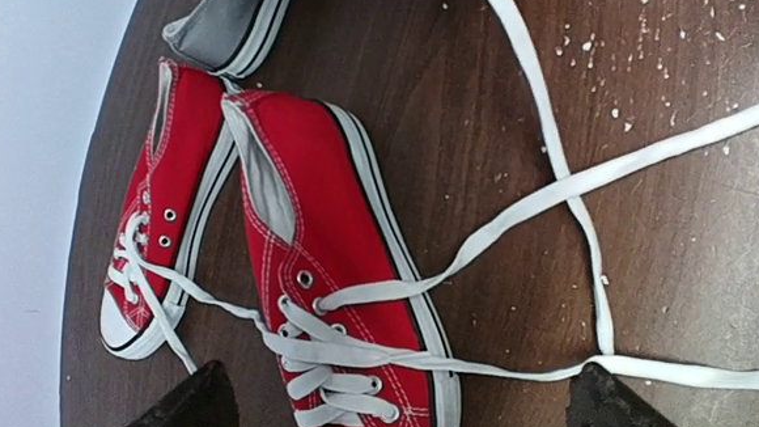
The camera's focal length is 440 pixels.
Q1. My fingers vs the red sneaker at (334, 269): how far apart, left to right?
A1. Just about 3.4 cm left.

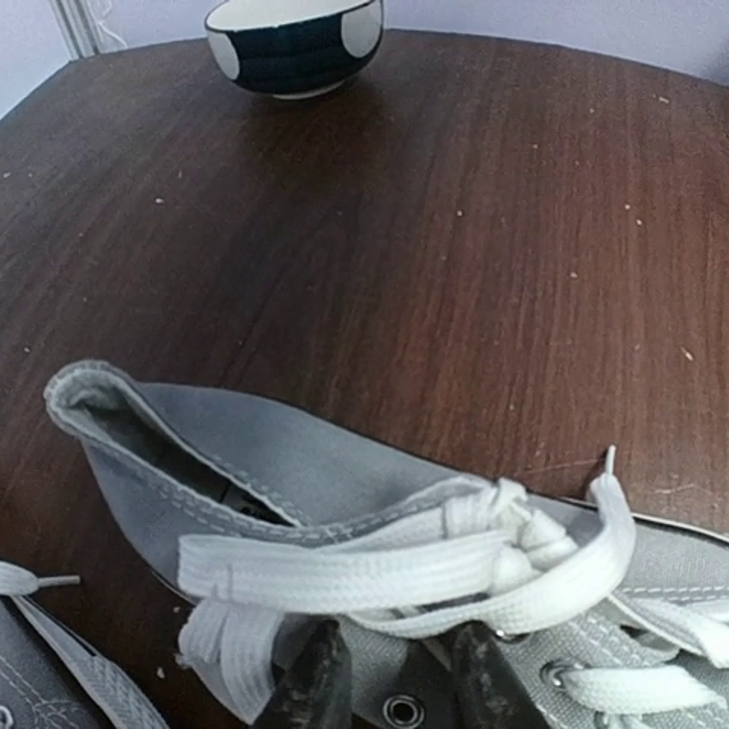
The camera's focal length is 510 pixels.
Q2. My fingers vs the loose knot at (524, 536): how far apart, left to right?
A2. Just about 2.3 cm right.

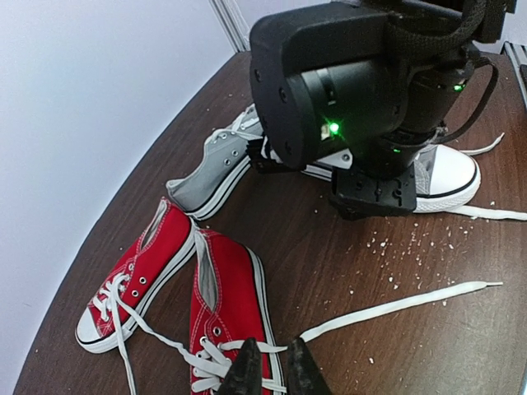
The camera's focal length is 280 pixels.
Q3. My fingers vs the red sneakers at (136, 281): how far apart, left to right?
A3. Just about 17.1 cm left.

